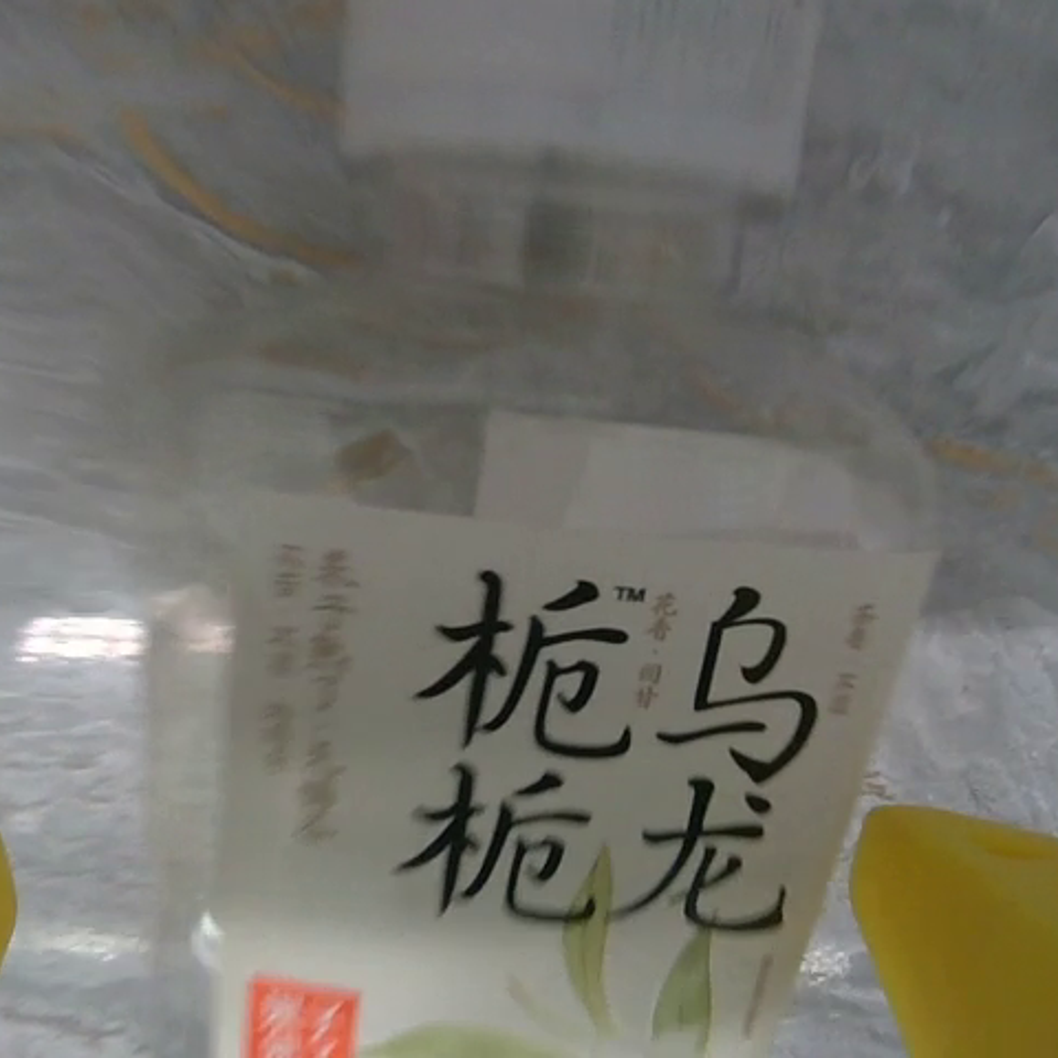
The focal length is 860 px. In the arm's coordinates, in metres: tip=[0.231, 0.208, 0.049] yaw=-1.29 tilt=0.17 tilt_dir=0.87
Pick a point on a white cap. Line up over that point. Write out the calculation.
White cap: pixel (576, 89)
Where the gripper would land: (433, 855)
Error right in the picture: about 0.015 m
Error up in the picture: about 0.080 m
Picture right, in the arm's axes = (cos(yaw), sin(yaw)) = (cos(-1.29), sin(-1.29)) = (0.277, -0.961)
Picture up, in the arm's axes = (-sin(yaw), cos(yaw)) = (0.961, 0.277)
Move = error right * picture right + error up * picture up = 0.015 * (0.277, -0.961) + 0.080 * (0.961, 0.277) = (0.081, 0.008) m
New position = tip + move = (0.231, 0.208) + (0.081, 0.008) = (0.312, 0.216) m
Distance to move = sqrt(0.081^2 + 0.008^2) = 0.081 m
Lined up before moving (within 0.02 m)? 0.081 >= 0.02, so no
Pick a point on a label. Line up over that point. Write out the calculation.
Label: pixel (576, 728)
Where the gripper would land: (433, 855)
Error right in the picture: about 0.014 m
Error up in the picture: about 0.025 m
Picture right, in the arm's axes = (cos(yaw), sin(yaw)) = (cos(-1.29), sin(-1.29)) = (0.277, -0.961)
Picture up, in the arm's axes = (-sin(yaw), cos(yaw)) = (0.961, 0.277)
Move = error right * picture right + error up * picture up = 0.014 * (0.277, -0.961) + 0.025 * (0.961, 0.277) = (0.028, -0.007) m
New position = tip + move = (0.231, 0.208) + (0.028, -0.007) = (0.259, 0.201) m
Distance to move = sqrt(0.028^2 + (-0.007)^2) = 0.029 m
Lined up before moving (within 0.02 m)? 0.029 >= 0.02, so no
